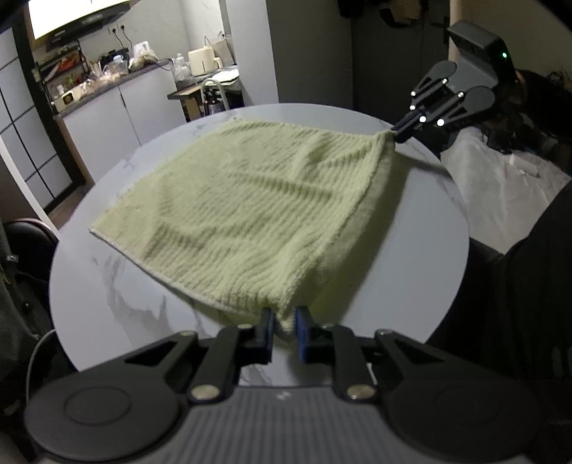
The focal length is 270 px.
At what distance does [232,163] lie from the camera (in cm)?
34.0

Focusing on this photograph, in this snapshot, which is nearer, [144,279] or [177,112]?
[144,279]

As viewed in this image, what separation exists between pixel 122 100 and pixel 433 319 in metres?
2.17

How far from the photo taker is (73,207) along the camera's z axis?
1.70 meters

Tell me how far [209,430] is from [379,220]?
234 mm

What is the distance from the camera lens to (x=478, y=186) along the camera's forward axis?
0.65 meters

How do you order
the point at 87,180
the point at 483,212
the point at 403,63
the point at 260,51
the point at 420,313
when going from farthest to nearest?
the point at 87,180 > the point at 403,63 > the point at 260,51 > the point at 483,212 > the point at 420,313

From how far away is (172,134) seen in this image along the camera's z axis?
0.47 meters

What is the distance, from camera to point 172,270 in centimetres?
22.9

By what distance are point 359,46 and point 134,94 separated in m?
1.70

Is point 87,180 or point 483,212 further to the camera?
point 87,180

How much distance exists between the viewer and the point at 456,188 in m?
0.26

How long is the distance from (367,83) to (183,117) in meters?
1.55

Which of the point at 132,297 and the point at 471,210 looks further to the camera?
the point at 471,210

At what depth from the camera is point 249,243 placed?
23.7 cm

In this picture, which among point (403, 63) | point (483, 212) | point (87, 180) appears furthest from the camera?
point (87, 180)

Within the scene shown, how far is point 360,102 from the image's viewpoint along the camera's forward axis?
1738 mm

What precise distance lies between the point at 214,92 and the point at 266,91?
11.69 inches

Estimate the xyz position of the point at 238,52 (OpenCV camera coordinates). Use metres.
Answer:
(-0.224, -1.018, 1.046)

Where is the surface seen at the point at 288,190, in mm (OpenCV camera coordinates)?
(7, -67, 280)

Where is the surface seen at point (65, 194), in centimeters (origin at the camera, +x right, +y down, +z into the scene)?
(-198.8, -52.4, 176.9)

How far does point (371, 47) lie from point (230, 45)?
49.51 inches

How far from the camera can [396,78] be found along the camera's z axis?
1403 mm
